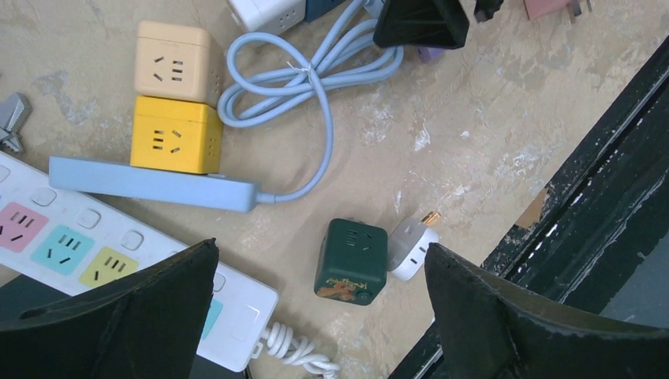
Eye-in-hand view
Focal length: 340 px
Operator: I'm trying to figure out if the point at <218, 284> or the point at <637, 245> is closer to the camera. Which? Answer in a sentence.
Robot: Comparing how far the point at <218, 284> and the point at <637, 245> are from the camera, the nearer is the point at <218, 284>.
Operator: Depth to the point at <147, 180>, please. (Unit: centimeters) No need to be exact. Answer in a sentence.
Robot: In camera coordinates, the point at <147, 180> has a depth of 28 cm.
Operator: What depth does the camera see the point at <550, 99> at? (Unit: centimeters) No need to be exact. Answer in a sentence.
Robot: Relative to the camera, the point at <550, 99> sits at a depth of 37 cm.
Operator: Can you estimate how far the point at <389, 283> is from the point at <147, 180>? (Unit: centimeters) No need to be exact. Answer in a sentence.
Robot: The actual distance between the point at <147, 180> and the point at <389, 283> is close to 25 cm.
Operator: Straight-line distance, the point at <213, 218> to the point at <247, 65>? (Unit: centimeters) No need to be exact. Answer in a sentence.
Robot: The distance of the point at <213, 218> from the point at <247, 65> is about 16 cm.
Operator: How far apart are the point at <637, 245> and the point at <550, 99> in real space, point to point? (Unit: centimeters) No need to be exact. Answer in a sentence.
Robot: Measured in 3D, the distance from the point at <637, 245> to the point at <550, 99> is 20 cm.
Operator: Tell me if the point at <247, 65> is nearer to the camera than 51 cm. Return a boolean.
Robot: true
Operator: What distance separates the point at <389, 283> from the camera? (Unit: centimeters) No need to be exact. Use a full sentence.
Robot: The camera's distance to the point at <389, 283> comes out to 37 cm.
